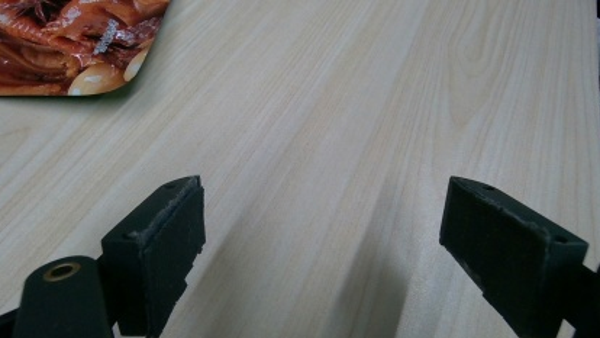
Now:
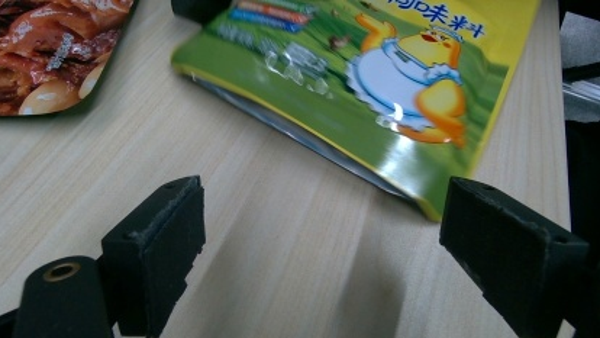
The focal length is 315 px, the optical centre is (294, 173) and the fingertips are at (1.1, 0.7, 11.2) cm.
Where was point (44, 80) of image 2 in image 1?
[91, 63]
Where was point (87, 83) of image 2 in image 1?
[132, 67]
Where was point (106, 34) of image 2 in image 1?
[148, 21]
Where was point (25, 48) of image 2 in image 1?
[74, 32]
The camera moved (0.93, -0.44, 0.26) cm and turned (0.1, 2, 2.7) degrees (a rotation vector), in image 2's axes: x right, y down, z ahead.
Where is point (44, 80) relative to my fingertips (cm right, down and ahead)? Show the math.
Match in image 1: (91, 63)
Lens distortion: small
Corrected for the turn = (91, 63) rotated by (-0.1, -2, -2.7) degrees = (70, 71)
Parallax in x = 70 - 44 = 26 px
Pixels from centre = 70 - 294 = -224 px
Depth = (focal length × move right - pixels from centre × move ahead) / parallax = (315 × 0.93 - (-224) × 0.26) / 26 = (292.95 - (-58.24)) / 26 = 351.19 / 26 = 13.5 cm
Right of the camera = (x - centre x) × depth / focal length = (44 - 294) × 13.5 / 315 = -10.7 cm
Down from the camera = (y - centre y) × depth / focal length = (80 - 173) × 13.5 / 315 = -4.0 cm
Offset = (right, down, depth) - fingertips = (-10.7, -4.0, 13.5) - (1.1, 0.7, 11.2) = (-11.8, -4.7, 2.3) cm
If I closed now, would that point be between the fingertips? no
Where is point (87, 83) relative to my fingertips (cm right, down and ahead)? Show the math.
Match in image 1: (132, 67)
Lens distortion: small
Corrected for the turn = (132, 67) rotated by (-0.1, -2, -2.7) degrees = (113, 74)
Parallax in x = 113 - 87 = 26 px
Pixels from centre = 113 - 294 = -181 px
Depth = (focal length × move right - pixels from centre × move ahead) / parallax = (315 × 0.93 - (-181) × 0.26) / 26 = (292.95 - (-47.06)) / 26 = 340.01 / 26 = 13.1 cm
Right of the camera = (x - centre x) × depth / focal length = (87 - 294) × 13.1 / 315 = -8.6 cm
Down from the camera = (y - centre y) × depth / focal length = (83 - 173) × 13.1 / 315 = -3.7 cm
Offset = (right, down, depth) - fingertips = (-8.6, -3.7, 13.1) - (1.1, 0.7, 11.2) = (-9.7, -4.4, 1.9) cm
If I closed now, would that point be between the fingertips? no
